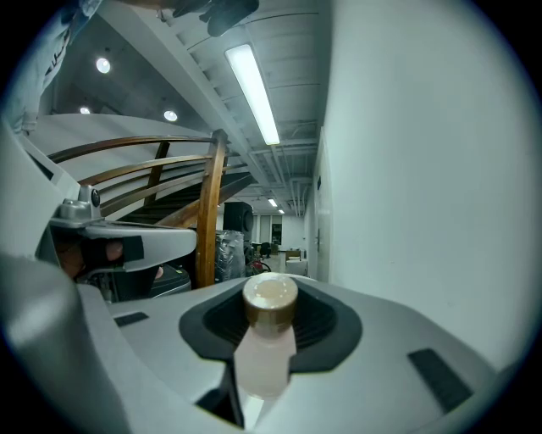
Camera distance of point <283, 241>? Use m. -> About 3.99 m from the camera.
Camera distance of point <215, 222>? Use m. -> About 1.21 m from the camera.
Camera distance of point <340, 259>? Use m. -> About 0.72 m from the camera.
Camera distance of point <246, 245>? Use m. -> About 2.55 m from the camera.
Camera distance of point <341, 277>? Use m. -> About 0.67 m from the camera.
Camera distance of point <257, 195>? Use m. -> About 3.47 m from the camera.
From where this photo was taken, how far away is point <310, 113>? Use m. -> Approximately 1.16 m.
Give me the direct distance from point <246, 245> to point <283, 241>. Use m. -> roughly 1.70 m
